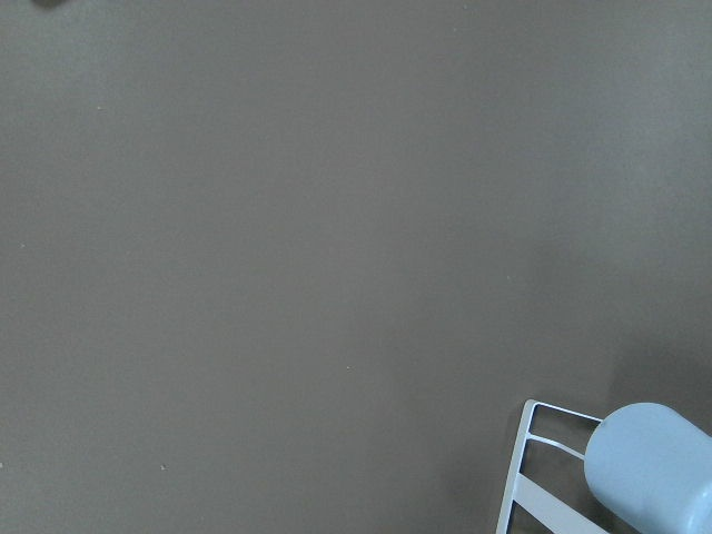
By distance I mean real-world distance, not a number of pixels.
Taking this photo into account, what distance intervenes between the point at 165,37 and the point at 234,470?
0.329 meters

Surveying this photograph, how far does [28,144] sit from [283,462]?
297mm

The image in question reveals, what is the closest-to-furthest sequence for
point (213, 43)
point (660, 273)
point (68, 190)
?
point (68, 190), point (213, 43), point (660, 273)

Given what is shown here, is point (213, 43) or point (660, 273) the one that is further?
point (660, 273)

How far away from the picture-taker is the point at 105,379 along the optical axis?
366 mm

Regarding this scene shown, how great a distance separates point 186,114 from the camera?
1.287 feet

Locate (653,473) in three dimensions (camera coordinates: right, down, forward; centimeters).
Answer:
(16.2, 11.1, 28.1)

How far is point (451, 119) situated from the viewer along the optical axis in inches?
16.54

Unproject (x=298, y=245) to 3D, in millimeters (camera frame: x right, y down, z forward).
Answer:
(-44, -19, 394)

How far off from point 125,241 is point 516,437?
1.069ft

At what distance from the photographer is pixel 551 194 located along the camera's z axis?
42.5 centimetres

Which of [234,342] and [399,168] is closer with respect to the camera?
[234,342]

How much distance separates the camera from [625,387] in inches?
16.37

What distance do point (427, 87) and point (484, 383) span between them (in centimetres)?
24.1

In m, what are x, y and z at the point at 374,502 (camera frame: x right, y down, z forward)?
(0.013, 0.172, 0.382)

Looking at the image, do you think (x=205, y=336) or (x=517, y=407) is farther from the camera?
(x=517, y=407)

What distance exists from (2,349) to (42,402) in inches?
1.82

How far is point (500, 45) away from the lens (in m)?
0.433

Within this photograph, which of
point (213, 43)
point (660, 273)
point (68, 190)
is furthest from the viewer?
point (660, 273)

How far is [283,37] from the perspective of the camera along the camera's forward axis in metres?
0.409

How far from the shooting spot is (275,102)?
0.403 m

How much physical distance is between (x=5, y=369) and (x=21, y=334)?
0.087 ft

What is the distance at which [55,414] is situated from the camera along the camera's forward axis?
360mm
